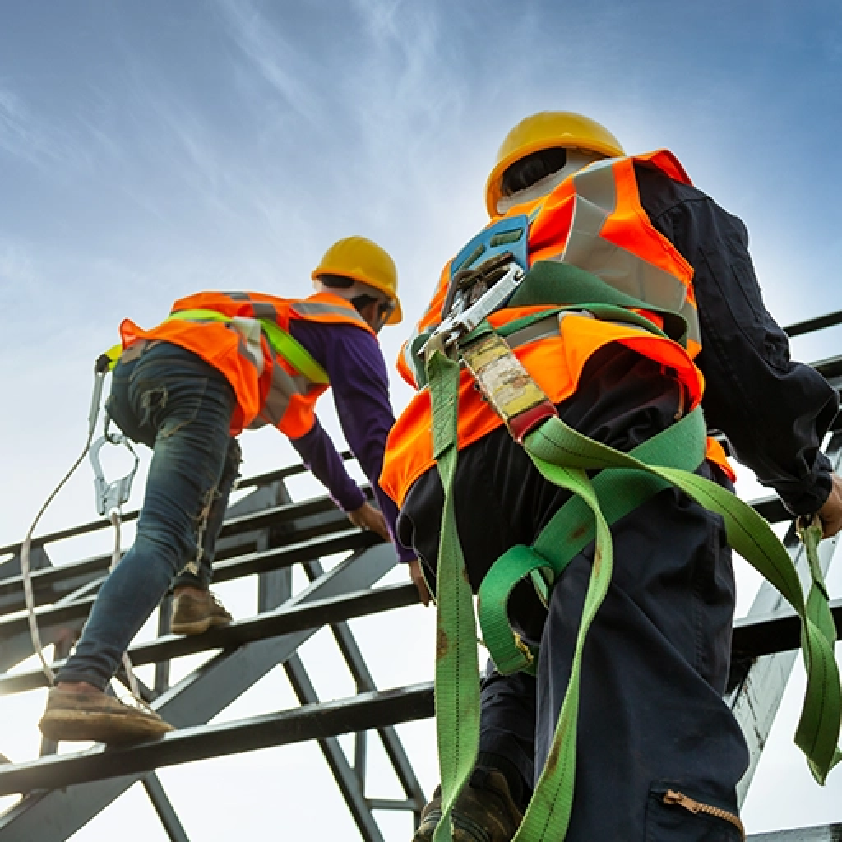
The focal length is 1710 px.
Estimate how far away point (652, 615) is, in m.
2.16
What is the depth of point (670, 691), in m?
2.10
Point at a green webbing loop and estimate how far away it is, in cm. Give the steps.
Location: (578, 535)
Opposite edges: (482, 637), (699, 410)
Apparent span = √((699 - 482)² + (637 - 410)²) = 314 px
Physical span ≈ 40.9 cm
Distance from the camera = focal length × physical span / apparent span = 1710 × 40.9 / 314 = 222.7 cm
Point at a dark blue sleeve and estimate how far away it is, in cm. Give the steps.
Location: (357, 398)
Opposite edges: (333, 324), (408, 559)
Apparent span = √((408 - 333)² + (559 - 324)²) = 247 px
Physical span ≈ 58.9 cm
Distance from the camera = focal length × physical span / apparent span = 1710 × 58.9 / 247 = 407.8 cm
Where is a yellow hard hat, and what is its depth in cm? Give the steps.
Location: (548, 140)
Opposite edges: (485, 183), (599, 124)
Apparent span = √((599 - 485)² + (183 - 124)²) = 128 px
Physical span ≈ 21.1 cm
Distance from the camera = focal length × physical span / apparent span = 1710 × 21.1 / 128 = 281.9 cm
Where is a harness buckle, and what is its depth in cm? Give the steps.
Location: (477, 296)
Opposite edges: (421, 352), (513, 255)
Apparent span = √((513 - 421)² + (352 - 255)²) = 134 px
Physical span ≈ 19.5 cm
Distance from the camera = focal length × physical span / apparent span = 1710 × 19.5 / 134 = 248.8 cm
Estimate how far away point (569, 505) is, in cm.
224.2
